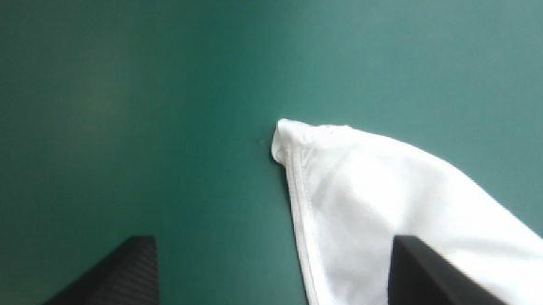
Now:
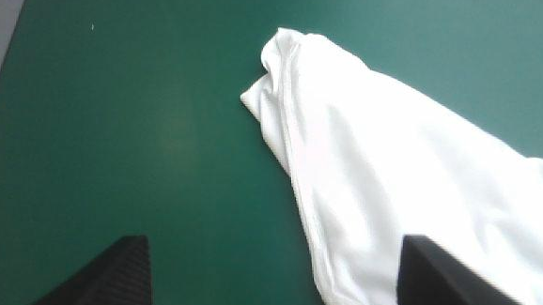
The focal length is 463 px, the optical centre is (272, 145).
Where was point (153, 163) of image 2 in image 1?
[67, 124]
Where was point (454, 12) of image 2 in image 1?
[426, 43]
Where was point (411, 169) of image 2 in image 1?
[356, 193]
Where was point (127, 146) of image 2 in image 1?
[39, 98]
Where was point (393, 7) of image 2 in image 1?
[368, 22]
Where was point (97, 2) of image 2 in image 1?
out of view
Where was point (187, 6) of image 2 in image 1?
out of view
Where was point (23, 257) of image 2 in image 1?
out of view
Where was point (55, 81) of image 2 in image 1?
out of view
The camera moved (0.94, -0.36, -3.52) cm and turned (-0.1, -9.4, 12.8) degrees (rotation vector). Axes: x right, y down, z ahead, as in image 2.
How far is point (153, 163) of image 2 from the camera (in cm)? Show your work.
Match in image 1: (67, 124)
Lens distortion: small
Without the rotation = (67, 124) rotated by (0.1, 9.4, -12.8) degrees = (152, 160)
Disparity in y = 160 - 163 = -3 px, too small to triangulate
Depth ~ 33.6 cm
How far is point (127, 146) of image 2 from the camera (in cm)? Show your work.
Match in image 1: (39, 98)
Lens distortion: small
Without the rotation = (39, 98) rotated by (0.1, 9.4, -12.8) degrees = (123, 142)
Disparity in x = 123 - 127 = -4 px, too small to triangulate
Depth ~ 34.6 cm
